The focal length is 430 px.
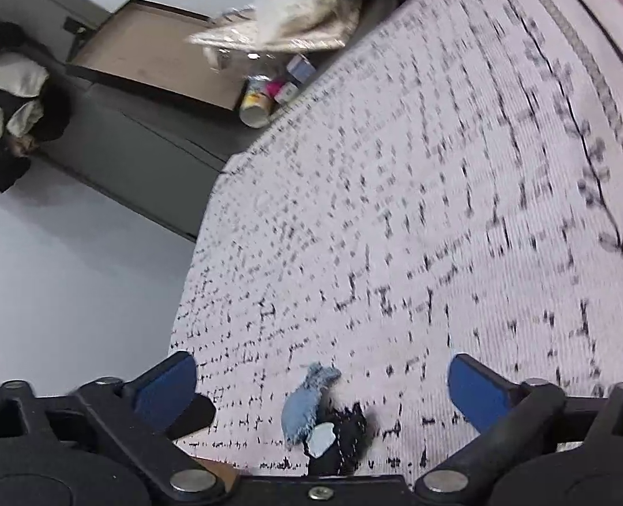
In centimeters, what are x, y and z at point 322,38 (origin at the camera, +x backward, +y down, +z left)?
(-71.2, -38.5, -1.9)

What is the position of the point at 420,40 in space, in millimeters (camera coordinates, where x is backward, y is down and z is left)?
(-422, -233, -119)

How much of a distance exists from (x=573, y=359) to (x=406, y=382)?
0.108 metres

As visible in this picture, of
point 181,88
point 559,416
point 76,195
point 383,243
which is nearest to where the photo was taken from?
point 559,416

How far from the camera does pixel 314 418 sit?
11.38 inches

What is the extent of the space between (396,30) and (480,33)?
15.7 centimetres

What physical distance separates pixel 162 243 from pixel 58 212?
474 mm

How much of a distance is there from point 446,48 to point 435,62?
0.059ft

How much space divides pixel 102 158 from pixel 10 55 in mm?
564

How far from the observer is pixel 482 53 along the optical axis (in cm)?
32.7

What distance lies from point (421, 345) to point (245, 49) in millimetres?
735

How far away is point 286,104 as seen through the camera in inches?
33.09

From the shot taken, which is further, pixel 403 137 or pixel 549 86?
pixel 403 137

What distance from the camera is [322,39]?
0.711 m

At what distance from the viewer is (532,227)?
218mm

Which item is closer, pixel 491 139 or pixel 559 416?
pixel 559 416

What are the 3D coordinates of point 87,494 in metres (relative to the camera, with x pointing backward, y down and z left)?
(-0.048, 0.034, 0.032)

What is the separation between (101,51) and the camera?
0.840 metres

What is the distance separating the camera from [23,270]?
1303 mm

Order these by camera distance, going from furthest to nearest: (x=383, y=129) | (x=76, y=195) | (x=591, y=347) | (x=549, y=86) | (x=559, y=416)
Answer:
(x=76, y=195)
(x=383, y=129)
(x=549, y=86)
(x=591, y=347)
(x=559, y=416)

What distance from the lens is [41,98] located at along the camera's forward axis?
1.127 metres

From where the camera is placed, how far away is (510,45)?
0.997 feet

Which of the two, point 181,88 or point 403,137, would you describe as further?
point 181,88
